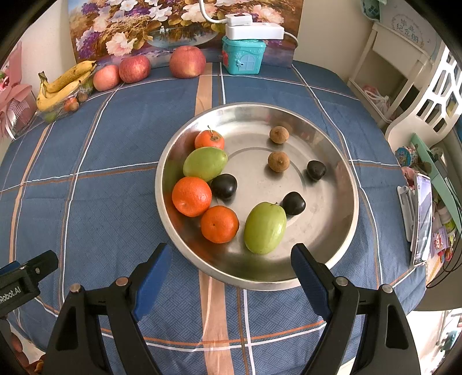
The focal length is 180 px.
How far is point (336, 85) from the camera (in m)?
0.347
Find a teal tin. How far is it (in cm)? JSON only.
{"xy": [242, 56], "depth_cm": 26.6}
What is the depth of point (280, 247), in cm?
17.5
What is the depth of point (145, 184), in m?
0.193
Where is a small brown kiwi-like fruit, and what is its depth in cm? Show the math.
Position in the image: (278, 160)
Edges: (267, 161), (289, 161)
Apparent span = 289 - 267 = 22 px
Actual span ≈ 2.6 cm
Distance = focal length · actual span / apparent span = 180 · 2.6 / 22 = 21.3 cm
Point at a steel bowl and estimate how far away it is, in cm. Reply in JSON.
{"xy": [326, 226], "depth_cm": 18.2}
